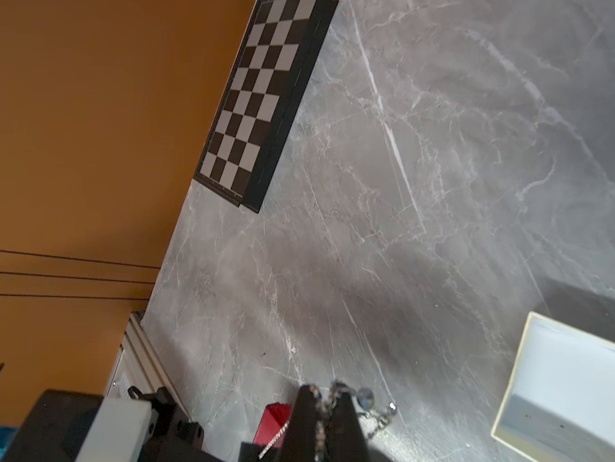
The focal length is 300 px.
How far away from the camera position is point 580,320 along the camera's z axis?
20.7cm

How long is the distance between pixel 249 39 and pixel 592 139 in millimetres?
486

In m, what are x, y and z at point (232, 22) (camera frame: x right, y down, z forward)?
(-0.155, -0.409, 0.646)

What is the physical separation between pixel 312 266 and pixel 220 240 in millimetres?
209

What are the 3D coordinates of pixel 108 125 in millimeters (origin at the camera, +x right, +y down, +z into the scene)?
(-356, -178, 567)

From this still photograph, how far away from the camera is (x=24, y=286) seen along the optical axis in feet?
1.852

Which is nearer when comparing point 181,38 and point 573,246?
point 573,246

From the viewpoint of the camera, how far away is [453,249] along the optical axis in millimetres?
272

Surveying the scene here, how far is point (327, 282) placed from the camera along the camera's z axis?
0.360 metres

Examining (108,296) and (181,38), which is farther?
(108,296)

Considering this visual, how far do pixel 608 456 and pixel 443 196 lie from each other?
0.204m

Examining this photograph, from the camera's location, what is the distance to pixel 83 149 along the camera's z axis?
55.6 centimetres

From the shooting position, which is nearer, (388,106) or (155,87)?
(388,106)

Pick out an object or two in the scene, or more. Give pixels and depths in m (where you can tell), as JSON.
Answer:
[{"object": "thin necklace", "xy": [365, 398]}, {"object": "chessboard", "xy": [269, 88], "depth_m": 0.444}]

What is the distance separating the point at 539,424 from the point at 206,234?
19.82 inches

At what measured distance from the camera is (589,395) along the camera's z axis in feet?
0.647

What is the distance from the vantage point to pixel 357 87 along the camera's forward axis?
1.263ft

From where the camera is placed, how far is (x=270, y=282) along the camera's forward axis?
16.72 inches
